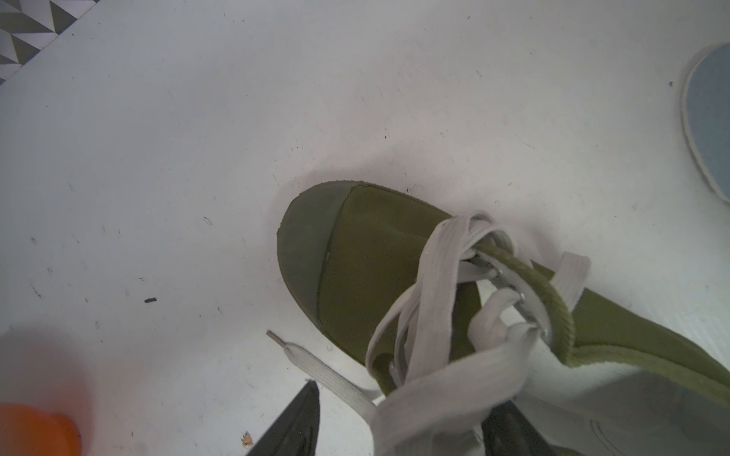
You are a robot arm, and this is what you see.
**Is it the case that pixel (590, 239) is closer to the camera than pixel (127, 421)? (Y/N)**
Y

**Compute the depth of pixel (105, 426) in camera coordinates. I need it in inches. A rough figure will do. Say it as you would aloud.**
eight inches

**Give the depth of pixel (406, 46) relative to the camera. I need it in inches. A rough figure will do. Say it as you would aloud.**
seven inches

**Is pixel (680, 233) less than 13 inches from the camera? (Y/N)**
Y

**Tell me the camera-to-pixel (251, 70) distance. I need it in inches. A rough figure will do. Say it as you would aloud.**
eight inches

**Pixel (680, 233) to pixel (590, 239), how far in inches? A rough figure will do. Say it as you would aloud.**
two inches

